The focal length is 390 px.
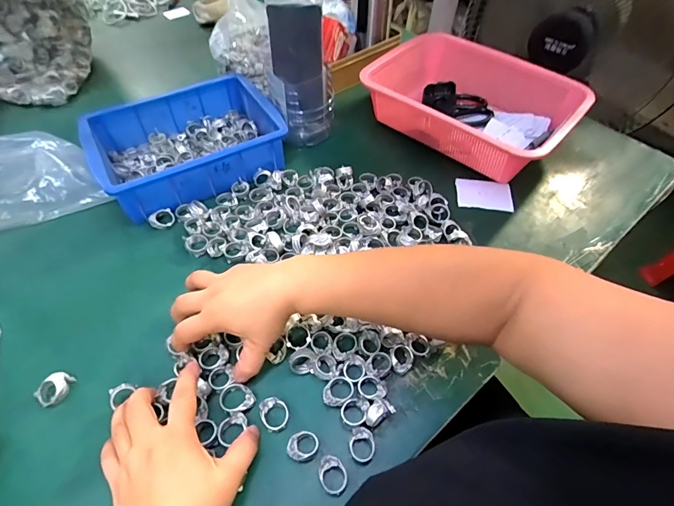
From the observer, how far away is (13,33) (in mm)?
611

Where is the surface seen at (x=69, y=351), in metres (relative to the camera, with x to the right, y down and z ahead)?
(-0.275, 0.101, 0.401)

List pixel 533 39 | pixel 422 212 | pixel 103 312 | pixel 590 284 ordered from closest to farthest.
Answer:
pixel 590 284 → pixel 103 312 → pixel 422 212 → pixel 533 39

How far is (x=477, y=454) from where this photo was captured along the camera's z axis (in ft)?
0.741

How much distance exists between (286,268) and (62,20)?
0.657m

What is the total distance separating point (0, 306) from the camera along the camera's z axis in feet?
1.339

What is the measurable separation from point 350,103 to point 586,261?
1.383 feet

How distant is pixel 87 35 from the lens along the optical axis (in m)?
0.702

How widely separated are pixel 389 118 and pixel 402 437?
18.08 inches

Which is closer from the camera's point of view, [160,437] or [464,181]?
[160,437]

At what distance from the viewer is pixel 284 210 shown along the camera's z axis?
509mm

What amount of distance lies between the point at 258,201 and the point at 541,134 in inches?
16.56

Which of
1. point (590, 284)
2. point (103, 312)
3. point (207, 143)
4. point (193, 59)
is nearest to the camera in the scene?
point (590, 284)

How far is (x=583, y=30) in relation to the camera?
1.949ft

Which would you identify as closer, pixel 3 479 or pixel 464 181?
pixel 3 479

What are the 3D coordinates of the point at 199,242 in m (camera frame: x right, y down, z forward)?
(-0.172, -0.013, 0.489)

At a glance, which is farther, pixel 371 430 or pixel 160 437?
pixel 371 430

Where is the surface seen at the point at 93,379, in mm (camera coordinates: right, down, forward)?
(-244, 127, 391)

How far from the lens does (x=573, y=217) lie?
1.726 ft

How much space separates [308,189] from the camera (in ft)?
1.800

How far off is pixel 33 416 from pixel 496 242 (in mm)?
540

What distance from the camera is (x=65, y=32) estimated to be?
0.667 metres

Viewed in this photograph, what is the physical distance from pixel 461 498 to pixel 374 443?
6.35 inches
